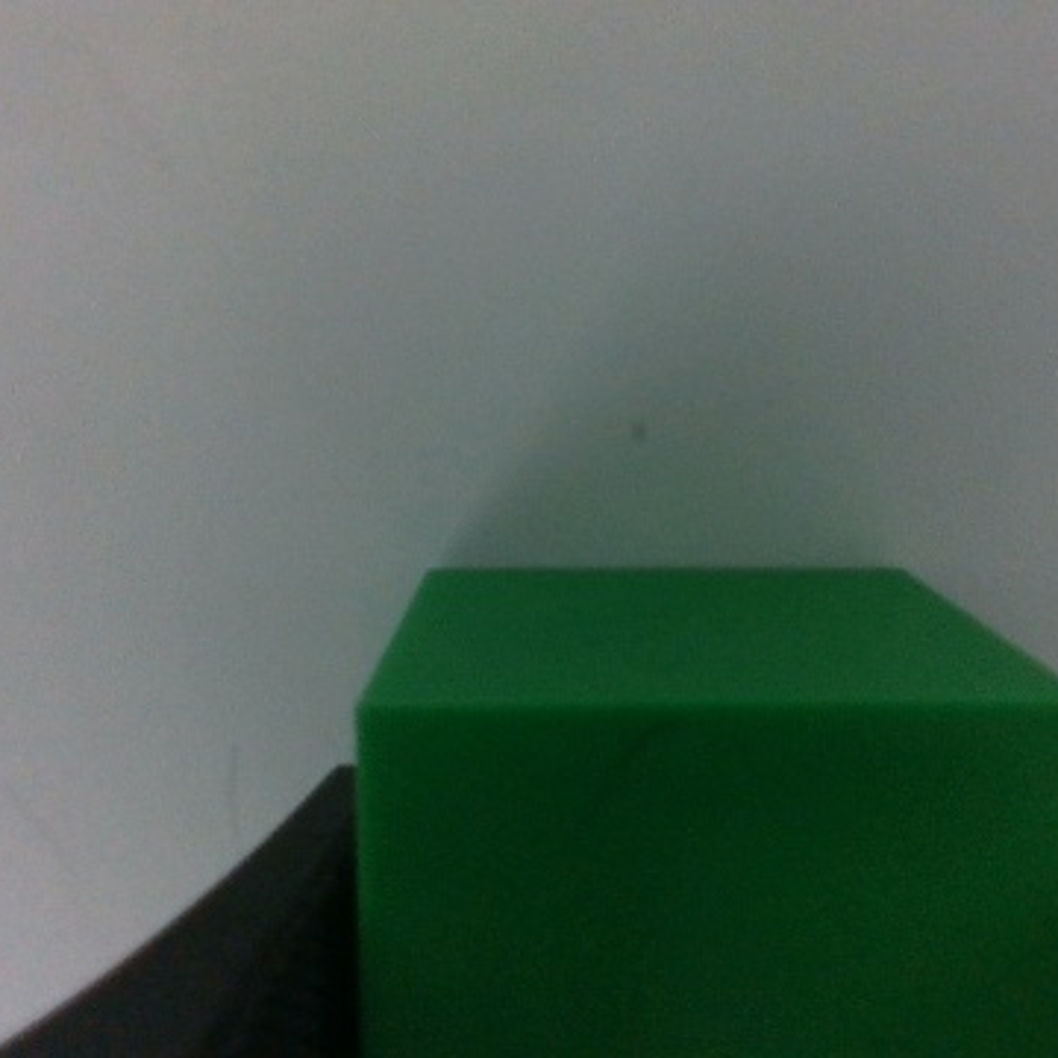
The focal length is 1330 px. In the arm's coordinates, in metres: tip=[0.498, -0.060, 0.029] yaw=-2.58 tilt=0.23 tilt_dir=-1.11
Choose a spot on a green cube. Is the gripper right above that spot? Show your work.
Green cube: at (724, 809)
Where the gripper would land: (692, 880)
Error right in the picture ≈ 0.000 m
Error up in the picture ≈ 0.014 m
Picture right, in the arm's axes = (cos(yaw), sin(yaw)) = (cos(-2.58), sin(-2.58)) = (-0.846, -0.533)
Picture up, in the arm's axes = (-sin(yaw), cos(yaw)) = (0.533, -0.846)
Move = error right × picture right + error up × picture up = 0.000 × (-0.846, -0.533) + 0.014 × (0.533, -0.846) = (0.007, -0.012) m
Target = tip + move = (0.498, -0.060) + (0.007, -0.012) = (0.505, -0.072) m
Distance to move = √(0.007² + (-0.012)²) = 0.014 m
Lined up (within 0.02 m)? 0.014 < 0.02, so yes
